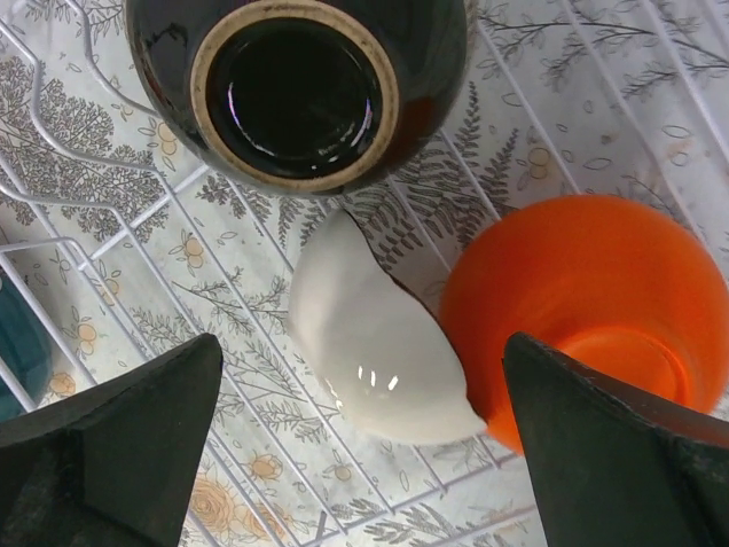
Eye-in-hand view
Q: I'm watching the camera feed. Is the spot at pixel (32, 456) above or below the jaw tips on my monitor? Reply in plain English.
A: The spot at pixel (32, 456) appears below the jaw tips in the frame.
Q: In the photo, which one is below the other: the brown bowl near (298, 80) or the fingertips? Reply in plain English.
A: In the photo, the fingertips are below the brown bowl near (298, 80).
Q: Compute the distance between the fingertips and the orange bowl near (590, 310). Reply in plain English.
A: Distance from the fingertips to the orange bowl near (590, 310): 7.2 cm.
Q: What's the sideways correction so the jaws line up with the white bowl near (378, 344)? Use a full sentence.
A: Measured sideways from the fingers, the position of the white bowl near (378, 344) is 0.5 cm right.
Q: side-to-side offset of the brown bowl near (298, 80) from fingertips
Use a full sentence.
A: The left-right offset of the brown bowl near (298, 80) with respect to the end effector is 1.6 cm left.
